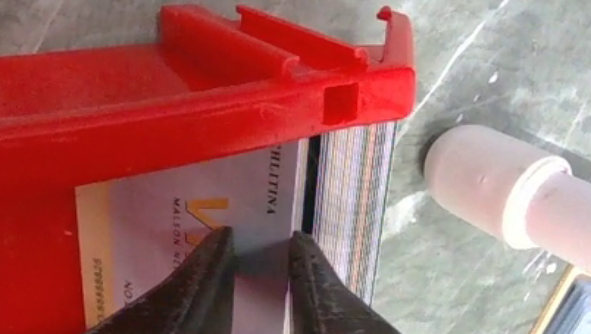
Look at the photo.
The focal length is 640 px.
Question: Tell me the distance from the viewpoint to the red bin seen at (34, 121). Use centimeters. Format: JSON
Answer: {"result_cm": 9}

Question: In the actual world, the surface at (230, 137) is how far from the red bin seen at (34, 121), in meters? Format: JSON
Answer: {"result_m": 0.03}

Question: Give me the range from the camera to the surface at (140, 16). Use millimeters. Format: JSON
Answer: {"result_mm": 166}

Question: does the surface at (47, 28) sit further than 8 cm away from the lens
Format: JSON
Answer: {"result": true}

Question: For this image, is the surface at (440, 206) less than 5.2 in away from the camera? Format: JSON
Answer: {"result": false}

